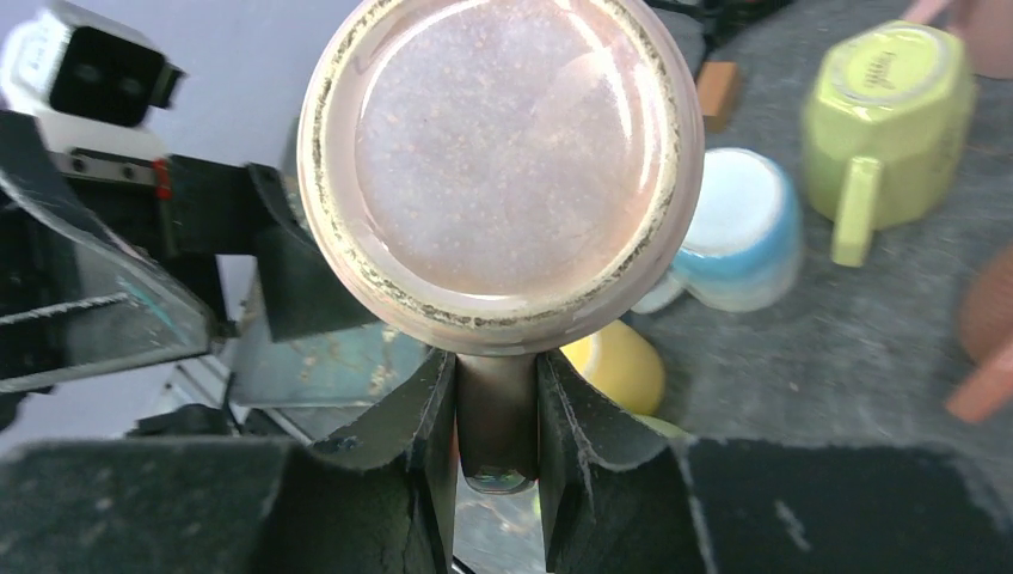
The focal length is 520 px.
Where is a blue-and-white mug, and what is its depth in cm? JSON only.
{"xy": [736, 263], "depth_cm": 30.1}
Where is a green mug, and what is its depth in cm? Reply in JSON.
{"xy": [888, 110], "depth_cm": 25.8}
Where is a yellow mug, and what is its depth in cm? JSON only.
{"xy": [616, 361], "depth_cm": 31.5}
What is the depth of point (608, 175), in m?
0.098
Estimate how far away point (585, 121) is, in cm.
9.8
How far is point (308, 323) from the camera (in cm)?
26.4
